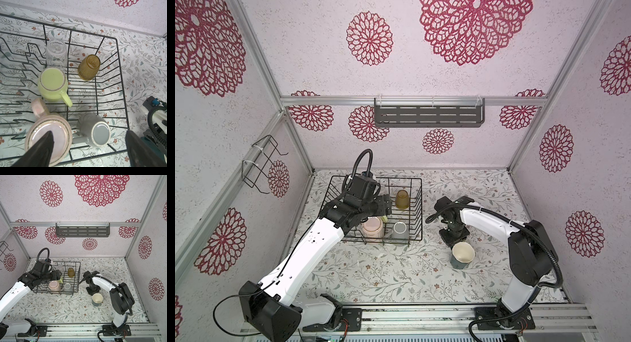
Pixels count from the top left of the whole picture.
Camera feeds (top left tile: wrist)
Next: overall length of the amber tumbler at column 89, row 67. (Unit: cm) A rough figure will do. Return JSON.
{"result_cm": 9}

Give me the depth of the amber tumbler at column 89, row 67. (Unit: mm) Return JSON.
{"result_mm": 291}

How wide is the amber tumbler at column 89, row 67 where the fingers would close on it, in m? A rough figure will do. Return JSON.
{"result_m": 0.06}

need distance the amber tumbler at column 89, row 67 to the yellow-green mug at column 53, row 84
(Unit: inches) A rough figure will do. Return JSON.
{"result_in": 5}

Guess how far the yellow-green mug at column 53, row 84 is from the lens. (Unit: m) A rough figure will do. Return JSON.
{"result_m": 0.22}

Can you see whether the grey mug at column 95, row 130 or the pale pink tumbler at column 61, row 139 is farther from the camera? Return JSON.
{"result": "grey mug"}

